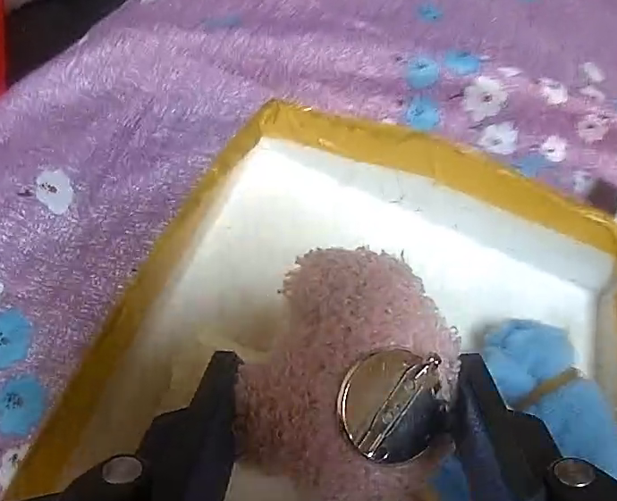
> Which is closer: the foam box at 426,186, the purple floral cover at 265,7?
Looks like the foam box.
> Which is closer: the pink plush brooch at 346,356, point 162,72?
Looks like the pink plush brooch at 346,356.
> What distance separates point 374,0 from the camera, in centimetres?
Its depth is about 33.4 centimetres.
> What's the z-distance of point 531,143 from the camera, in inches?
I'd estimate 11.5 inches.
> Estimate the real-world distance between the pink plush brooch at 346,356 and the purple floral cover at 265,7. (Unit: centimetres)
The distance is about 24.1 centimetres.
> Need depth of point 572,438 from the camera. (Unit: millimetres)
Close to 165 millimetres.
